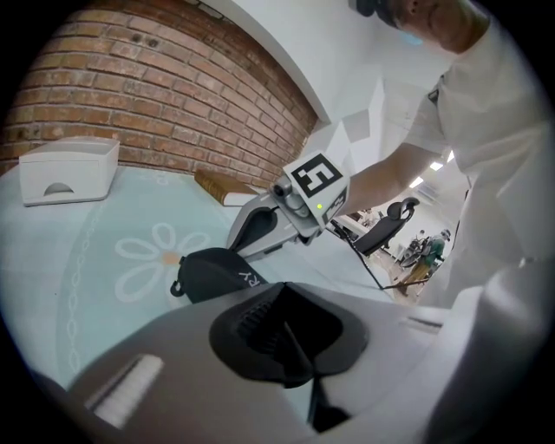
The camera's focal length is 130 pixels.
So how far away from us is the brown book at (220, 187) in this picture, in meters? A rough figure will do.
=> 0.35 meters
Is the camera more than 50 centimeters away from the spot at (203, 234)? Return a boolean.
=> False
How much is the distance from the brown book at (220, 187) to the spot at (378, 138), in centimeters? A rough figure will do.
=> 327 centimeters
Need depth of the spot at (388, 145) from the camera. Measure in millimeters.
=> 2680 millimeters
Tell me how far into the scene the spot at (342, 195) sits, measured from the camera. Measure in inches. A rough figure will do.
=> 6 inches
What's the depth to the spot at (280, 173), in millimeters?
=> 937 millimeters
